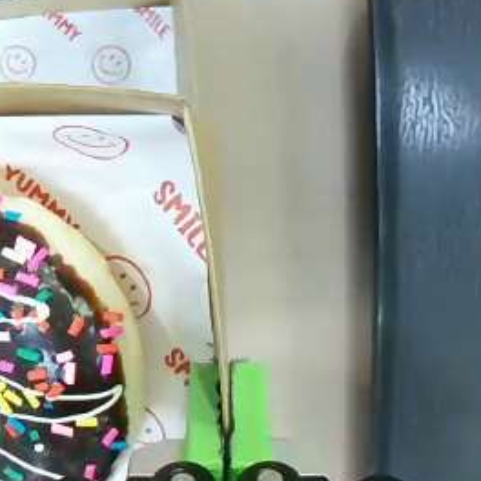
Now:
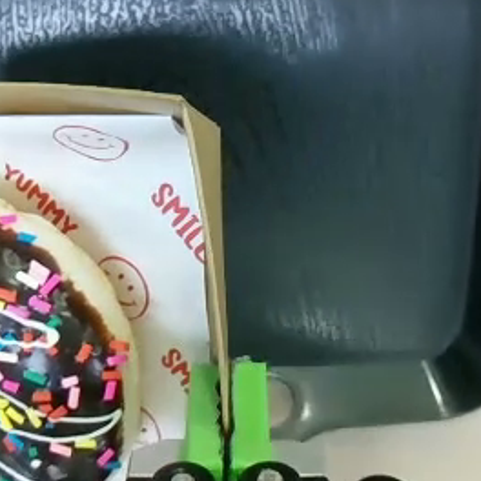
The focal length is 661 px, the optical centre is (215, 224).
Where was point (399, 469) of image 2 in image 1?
out of view
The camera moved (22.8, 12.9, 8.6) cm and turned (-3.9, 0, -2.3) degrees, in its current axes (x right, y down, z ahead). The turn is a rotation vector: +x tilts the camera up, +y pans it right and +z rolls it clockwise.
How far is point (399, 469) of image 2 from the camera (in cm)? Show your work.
In image 1: out of view, so can't triangulate
Depth by eye ≈ 33.5 cm
